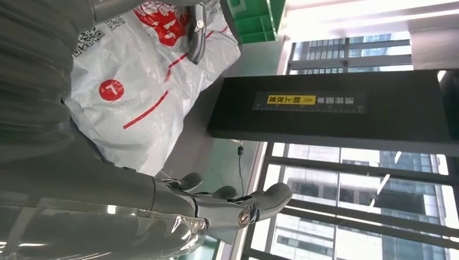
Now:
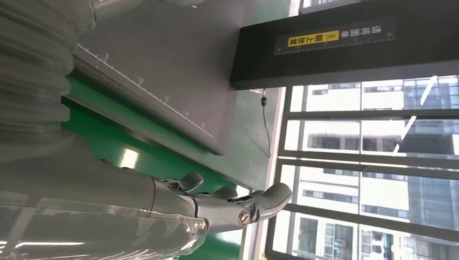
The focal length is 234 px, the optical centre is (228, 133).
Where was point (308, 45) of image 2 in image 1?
[286, 105]
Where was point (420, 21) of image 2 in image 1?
[387, 100]
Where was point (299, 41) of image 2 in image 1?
[278, 100]
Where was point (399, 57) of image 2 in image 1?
[368, 130]
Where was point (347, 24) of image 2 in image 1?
[323, 92]
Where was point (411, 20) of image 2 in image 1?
[380, 97]
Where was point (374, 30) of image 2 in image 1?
[347, 101]
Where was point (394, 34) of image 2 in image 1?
[365, 108]
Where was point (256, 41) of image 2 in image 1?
[238, 93]
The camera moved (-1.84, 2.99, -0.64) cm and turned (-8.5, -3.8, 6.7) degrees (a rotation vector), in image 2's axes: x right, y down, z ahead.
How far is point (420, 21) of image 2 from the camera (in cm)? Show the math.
Same point in image 1: (387, 100)
Lens distortion: small
Corrected for the turn = (387, 100) rotated by (8.5, 3.8, -6.7) degrees = (410, 40)
Parallax in y = 40 - 21 = 19 px
Pixels from centre = 40 - 133 = -93 px
Depth = (focal length × move down - pixels from centre × move ahead) / parallax = (234 × 2.99 - (-93) × (-0.64)) / 19 = (699.66 - 59.52) / 19 = 640.14 / 19 = 33.7 cm
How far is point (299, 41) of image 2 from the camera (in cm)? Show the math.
Same point in image 1: (278, 100)
Lens distortion: small
Corrected for the turn = (278, 100) rotated by (8.5, 3.8, -6.7) degrees = (290, 56)
Parallax in y = 56 - 41 = 15 px
Pixels from centre = 56 - 133 = -77 px
Depth = (focal length × move down - pixels from centre × move ahead) / parallax = (234 × 2.99 - (-77) × (-0.64)) / 15 = (699.66 - 49.28) / 15 = 650.38 / 15 = 43.4 cm
